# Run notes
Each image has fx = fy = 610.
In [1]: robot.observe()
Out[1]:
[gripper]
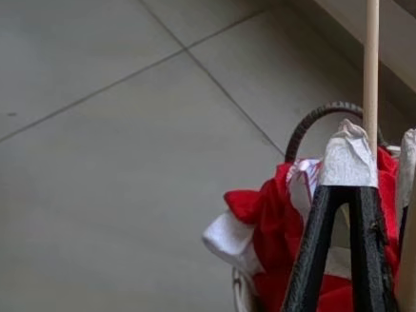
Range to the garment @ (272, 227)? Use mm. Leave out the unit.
600

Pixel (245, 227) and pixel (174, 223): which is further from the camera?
pixel (174, 223)

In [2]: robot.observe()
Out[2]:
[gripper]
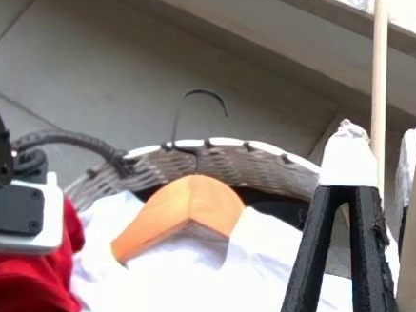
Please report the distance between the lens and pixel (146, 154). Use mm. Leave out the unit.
589

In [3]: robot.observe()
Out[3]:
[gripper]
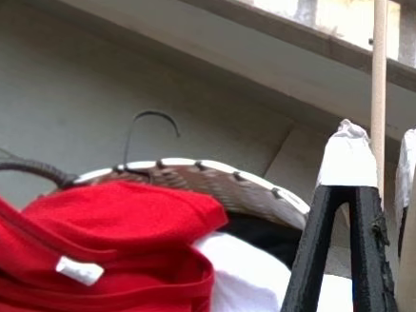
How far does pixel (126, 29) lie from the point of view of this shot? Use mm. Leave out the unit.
989

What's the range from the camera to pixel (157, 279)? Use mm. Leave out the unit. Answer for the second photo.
535

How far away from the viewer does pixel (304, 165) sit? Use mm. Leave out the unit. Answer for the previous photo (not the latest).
523

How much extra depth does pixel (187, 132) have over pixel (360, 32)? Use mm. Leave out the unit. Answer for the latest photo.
323

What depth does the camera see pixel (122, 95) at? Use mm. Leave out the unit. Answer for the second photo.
1030

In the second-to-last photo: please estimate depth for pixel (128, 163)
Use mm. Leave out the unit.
599

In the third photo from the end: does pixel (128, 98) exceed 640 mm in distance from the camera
yes

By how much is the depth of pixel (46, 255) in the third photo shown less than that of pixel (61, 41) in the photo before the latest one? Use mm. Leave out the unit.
636

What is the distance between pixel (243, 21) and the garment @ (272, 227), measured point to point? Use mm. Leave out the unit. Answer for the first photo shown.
770

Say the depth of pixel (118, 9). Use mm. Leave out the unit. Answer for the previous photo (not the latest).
1096

